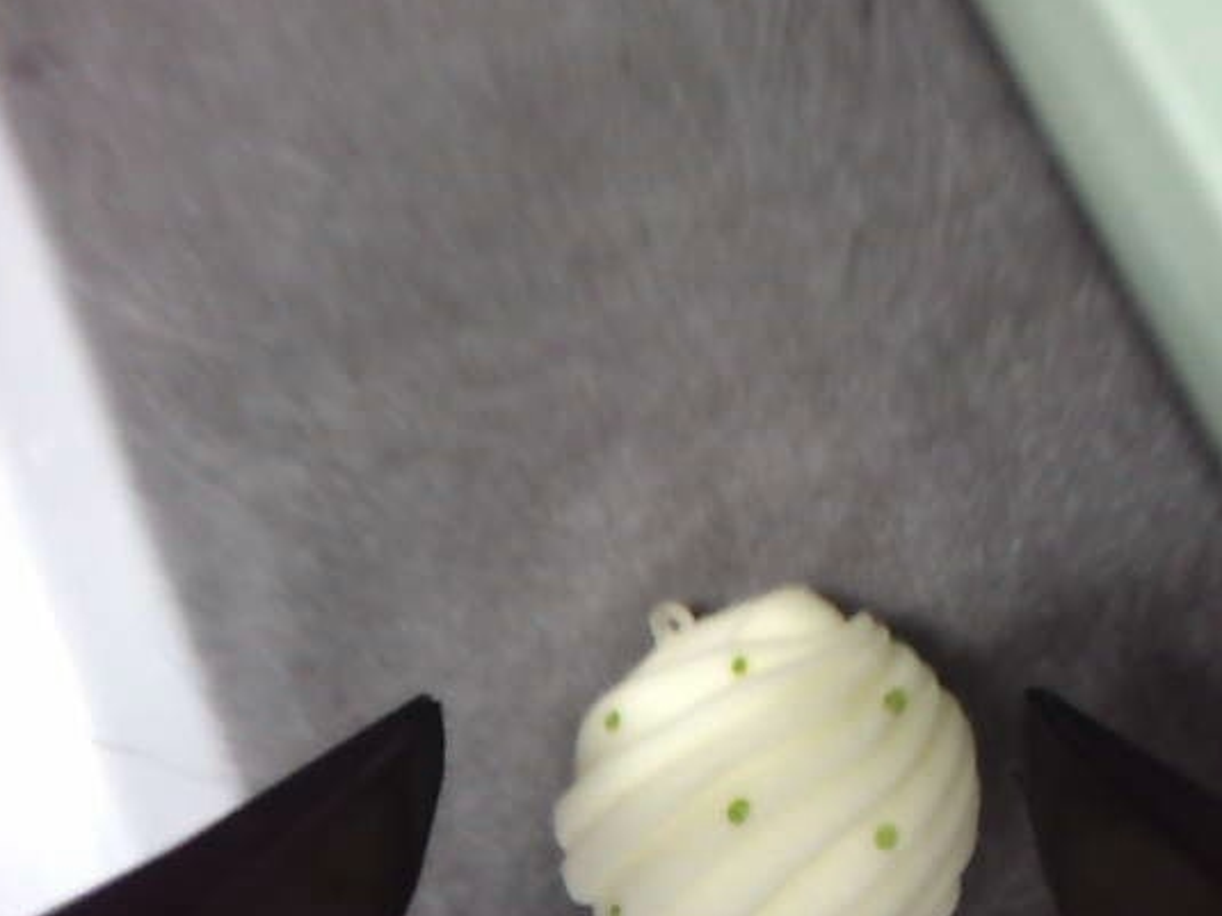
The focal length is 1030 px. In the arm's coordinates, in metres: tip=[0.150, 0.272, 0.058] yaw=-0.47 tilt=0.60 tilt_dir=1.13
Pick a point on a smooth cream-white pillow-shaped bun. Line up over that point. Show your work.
Smooth cream-white pillow-shaped bun: pixel (766, 821)
Spot straight below the gripper: (739, 727)
Gap right in the image ~ 0.004 m
Gap up in the image ~ -0.012 m
Image right, in the arm's axes = (cos(yaw), sin(yaw)) = (cos(-0.47), sin(-0.47)) = (0.892, -0.453)
Image up, in the arm's axes = (-sin(yaw), cos(yaw)) = (0.453, 0.892)
Move = gap right * image right + gap up * image up = 0.004 * (0.892, -0.453) + (-0.012) * (0.453, 0.892) = (-0.002, -0.013) m
Goal = tip + move = (0.150, 0.272) + (-0.002, -0.013) = (0.148, 0.259) m
Distance to move = sqrt((-0.002)**2 + (-0.013)**2) = 0.013 m
Lined up before moving (within 0.02 m)? 0.013 < 0.02, so yes
